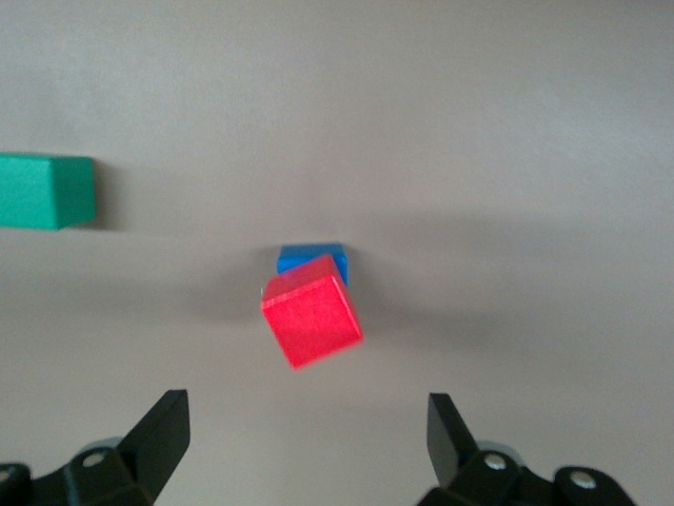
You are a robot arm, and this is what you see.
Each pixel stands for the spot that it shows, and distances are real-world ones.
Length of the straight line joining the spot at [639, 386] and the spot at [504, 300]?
Approximately 16.4 centimetres.

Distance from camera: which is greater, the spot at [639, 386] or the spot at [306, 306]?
The more distant is the spot at [639, 386].

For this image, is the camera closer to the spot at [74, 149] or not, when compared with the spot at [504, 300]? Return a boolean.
True

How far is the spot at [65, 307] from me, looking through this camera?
Estimated at 33.4 centimetres.

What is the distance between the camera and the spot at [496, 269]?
34.4 centimetres.

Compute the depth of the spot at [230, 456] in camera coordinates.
Around 37.7 centimetres.

